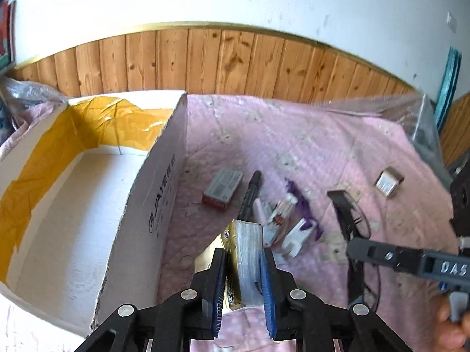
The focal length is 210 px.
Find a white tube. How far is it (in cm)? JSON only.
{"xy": [278, 219], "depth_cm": 24.5}
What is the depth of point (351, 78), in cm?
57.0
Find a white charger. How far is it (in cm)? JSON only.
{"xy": [298, 236], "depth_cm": 23.4}
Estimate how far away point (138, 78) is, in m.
0.492
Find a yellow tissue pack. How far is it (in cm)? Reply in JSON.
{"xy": [244, 260], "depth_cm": 11.4}
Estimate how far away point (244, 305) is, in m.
0.102
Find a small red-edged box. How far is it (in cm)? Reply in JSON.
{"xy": [223, 189], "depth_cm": 28.9}
